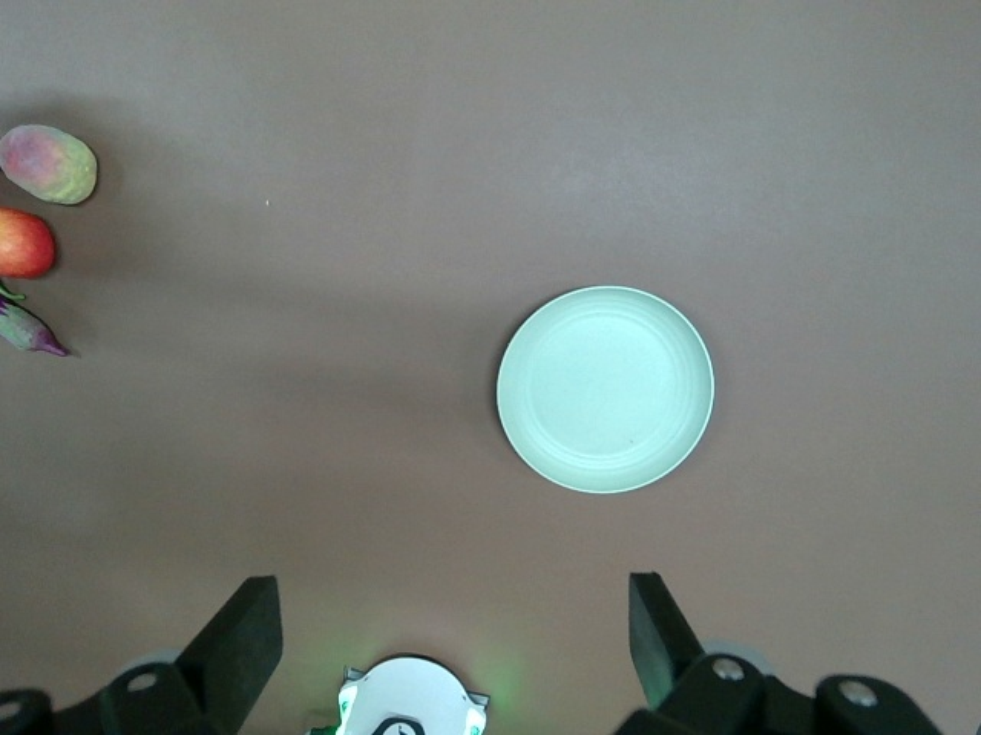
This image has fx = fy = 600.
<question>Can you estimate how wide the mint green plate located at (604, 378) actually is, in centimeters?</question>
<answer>Somewhere near 22.2 cm.</answer>
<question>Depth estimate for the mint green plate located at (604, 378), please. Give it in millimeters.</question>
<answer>Estimated at 627 mm.</answer>
